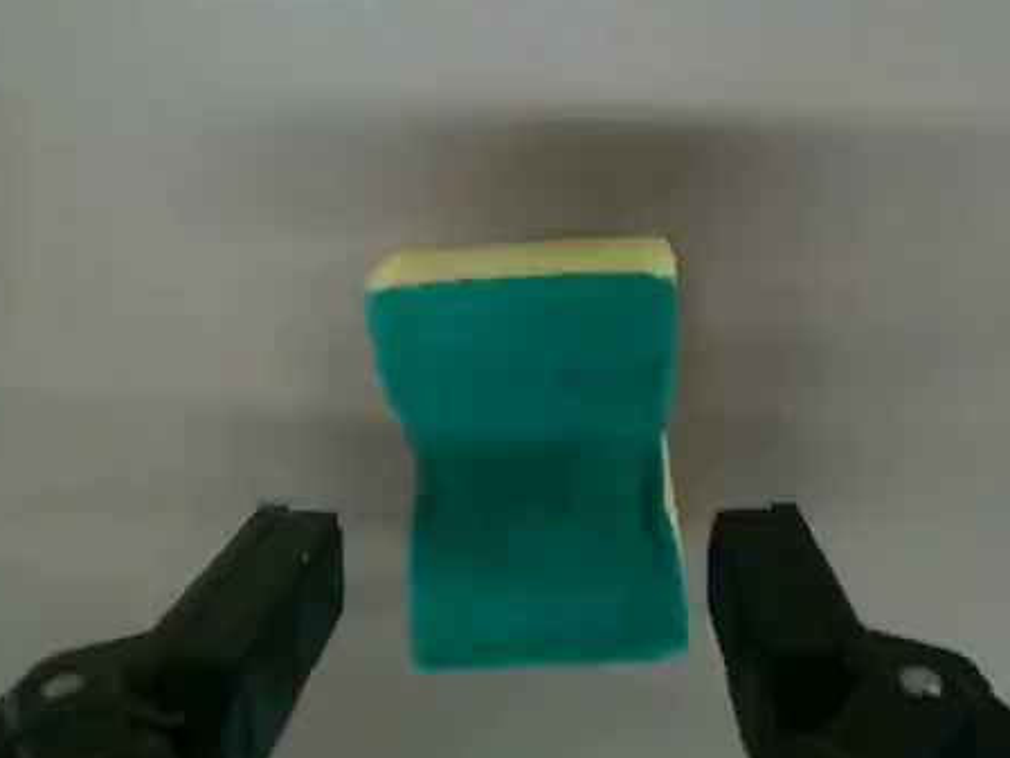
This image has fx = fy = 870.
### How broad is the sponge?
5.7 cm

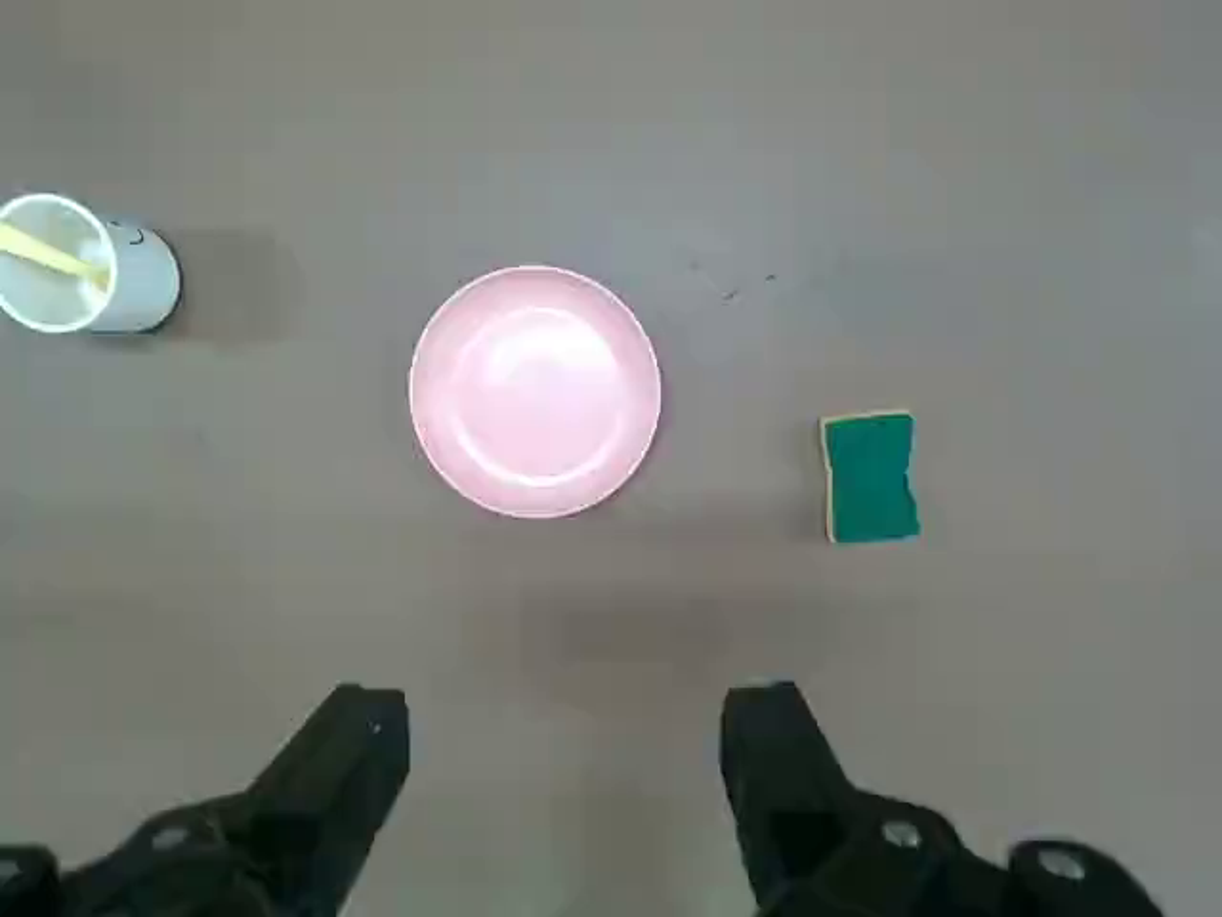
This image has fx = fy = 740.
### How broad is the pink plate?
19.8 cm

